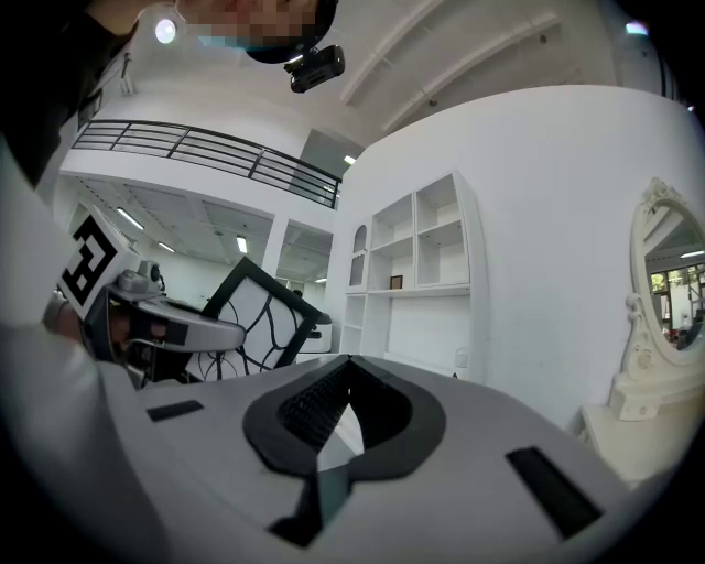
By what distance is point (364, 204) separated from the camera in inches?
77.27

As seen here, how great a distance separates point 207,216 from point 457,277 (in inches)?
157.79

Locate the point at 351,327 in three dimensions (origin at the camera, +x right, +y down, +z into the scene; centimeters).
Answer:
(-0.7, 38.5, 125.1)

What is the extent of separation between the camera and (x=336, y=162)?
3.445 metres

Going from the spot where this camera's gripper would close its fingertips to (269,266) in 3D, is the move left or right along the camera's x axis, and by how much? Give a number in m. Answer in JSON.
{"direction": "left", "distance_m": 1.110}

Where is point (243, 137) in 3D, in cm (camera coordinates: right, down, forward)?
(-212.5, -274.9, 231.0)

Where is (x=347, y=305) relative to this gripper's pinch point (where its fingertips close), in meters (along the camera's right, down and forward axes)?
(-0.036, 0.174, 1.232)

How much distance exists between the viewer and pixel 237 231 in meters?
3.060

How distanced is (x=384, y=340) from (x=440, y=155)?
60.56 inches

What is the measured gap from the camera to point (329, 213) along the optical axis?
2.685 metres

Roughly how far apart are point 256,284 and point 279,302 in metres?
0.031

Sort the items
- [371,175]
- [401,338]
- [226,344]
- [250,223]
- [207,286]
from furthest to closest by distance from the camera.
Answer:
[207,286], [250,223], [371,175], [401,338], [226,344]

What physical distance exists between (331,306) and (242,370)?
6.551 ft

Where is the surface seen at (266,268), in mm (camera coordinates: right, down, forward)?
(-1150, -127, 2056)

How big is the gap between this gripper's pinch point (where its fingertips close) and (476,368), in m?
0.783

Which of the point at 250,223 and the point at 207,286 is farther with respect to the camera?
the point at 207,286

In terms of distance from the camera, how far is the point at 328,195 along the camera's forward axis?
2.955 metres

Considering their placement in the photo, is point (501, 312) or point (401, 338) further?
point (401, 338)

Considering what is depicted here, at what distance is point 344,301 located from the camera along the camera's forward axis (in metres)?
1.869

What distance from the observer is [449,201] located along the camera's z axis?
0.936 meters

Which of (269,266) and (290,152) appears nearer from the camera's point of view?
(269,266)

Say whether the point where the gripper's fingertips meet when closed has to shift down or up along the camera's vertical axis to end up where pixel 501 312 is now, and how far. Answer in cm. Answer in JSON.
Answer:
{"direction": "down", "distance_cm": 11.1}

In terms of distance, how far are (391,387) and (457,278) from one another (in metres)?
0.975

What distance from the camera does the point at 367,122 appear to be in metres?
3.359

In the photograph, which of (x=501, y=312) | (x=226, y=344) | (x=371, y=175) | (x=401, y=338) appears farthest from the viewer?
(x=371, y=175)

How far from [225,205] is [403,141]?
2.527 m

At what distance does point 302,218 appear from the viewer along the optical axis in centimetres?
241.2
